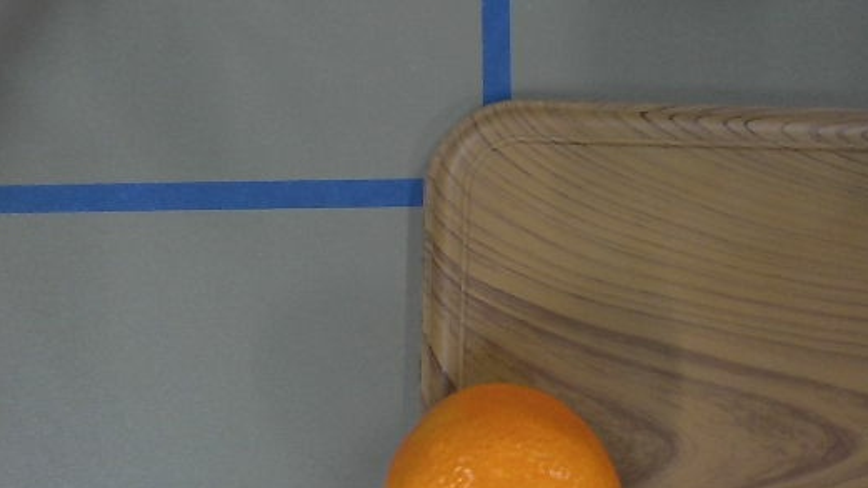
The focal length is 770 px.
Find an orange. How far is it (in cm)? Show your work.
Pixel: (500, 475)
Endpoints: (390, 471), (613, 471)
Size in the image = 613 − 390 = 223 px
Actual size ≈ 6.3 cm
Distance = focal length × actual size ÷ size in the image = 770 × 6.3 ÷ 223 = 21.8 cm
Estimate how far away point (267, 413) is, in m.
0.270
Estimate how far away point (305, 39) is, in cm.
27.2
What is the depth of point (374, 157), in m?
0.271
